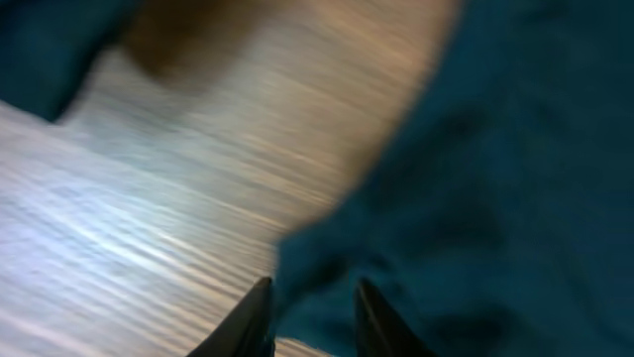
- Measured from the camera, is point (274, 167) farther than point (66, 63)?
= Yes
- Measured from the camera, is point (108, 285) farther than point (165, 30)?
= Yes
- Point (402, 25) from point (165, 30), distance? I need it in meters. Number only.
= 0.106
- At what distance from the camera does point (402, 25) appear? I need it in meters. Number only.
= 0.146
